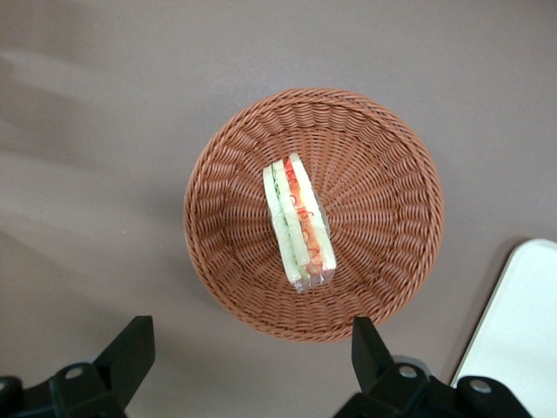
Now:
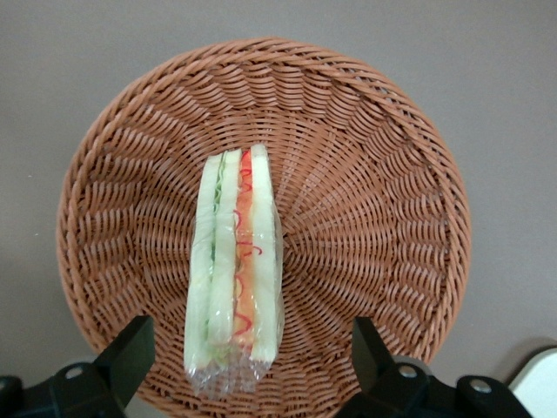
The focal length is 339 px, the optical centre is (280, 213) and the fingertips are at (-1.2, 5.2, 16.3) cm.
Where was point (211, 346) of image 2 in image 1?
[300, 267]
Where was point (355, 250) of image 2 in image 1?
[369, 205]
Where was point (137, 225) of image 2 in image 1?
[226, 223]
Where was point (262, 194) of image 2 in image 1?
[304, 182]
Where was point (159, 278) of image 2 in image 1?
[247, 255]
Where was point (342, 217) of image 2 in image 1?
[356, 186]
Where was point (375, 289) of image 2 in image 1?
[389, 228]
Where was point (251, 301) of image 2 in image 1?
[315, 239]
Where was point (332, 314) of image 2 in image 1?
[365, 252]
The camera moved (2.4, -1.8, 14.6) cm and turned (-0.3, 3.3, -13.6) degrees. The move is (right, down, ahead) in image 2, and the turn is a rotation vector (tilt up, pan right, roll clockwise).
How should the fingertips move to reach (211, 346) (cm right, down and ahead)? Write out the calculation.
Same point in image 1: (300, 267)
Lens distortion: small
Without the rotation = (300, 267) rotated by (0.3, -3.3, 13.6) degrees = (268, 266)
Disparity in y = 266 − 346 = -80 px
Pixels from centre = 266 − 213 = 53 px
Depth = (focal length × move down − pixels from centre × move ahead) / disparity = (339 × (-1.8) − 53 × 14.6) / (-80) = (-610.2 − 773.8) / (-80) = -1384 / (-80) = 17.3 cm
Right of the camera = (x − centre x) × depth / focal length = (211 − 280) × 17.3 / 339 = -3.5 cm
Down from the camera = (y − centre y) × depth / focal length = (346 − 213) × 17.3 / 339 = 6.8 cm
From the fingertips = (right, down, depth) − fingertips = (-3.5, 6.8, 17.3) − (-1.2, 5.2, 16.3) = (-2.3, 1.6, 1.0) cm
Between the fingers? maybe
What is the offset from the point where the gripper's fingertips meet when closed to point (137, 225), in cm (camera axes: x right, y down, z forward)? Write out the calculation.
Same point in image 1: (226, 223)
Lens distortion: small
Without the rotation = (226, 223) rotated by (0.3, -3.3, 13.6) degrees = (205, 206)
Disparity in x = 205 − 137 = 68 px
Pixels from centre = 205 − 280 = -75 px
Depth = (focal length × move right − pixels from centre × move ahead) / disparity = (339 × 2.4 − (-75) × 14.6) / 68 = (813.6 − (-1095)) / 68 = 1908.6 / 68 = 28.1 cm
Right of the camera = (x − centre x) × depth / focal length = (137 − 280) × 28.1 / 339 = -11.9 cm
Down from the camera = (y − centre y) × depth / focal length = (225 − 213) × 28.1 / 339 = 1.0 cm
From the fingertips = (right, down, depth) − fingertips = (-11.9, 1.0, 28.1) − (-1.2, 5.2, 16.3) = (-10.7, -4.2, 11.8) cm
Between the fingers? no
